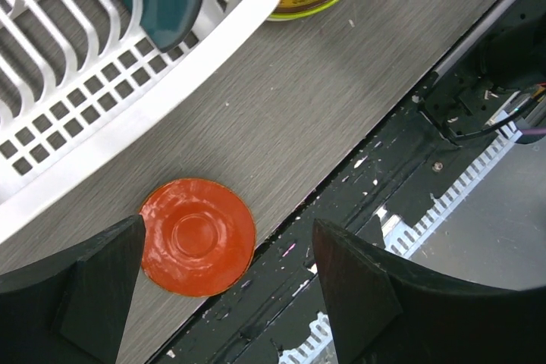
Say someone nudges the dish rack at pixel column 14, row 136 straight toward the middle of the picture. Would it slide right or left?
Right

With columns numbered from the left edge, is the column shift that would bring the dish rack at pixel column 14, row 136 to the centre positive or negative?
Positive

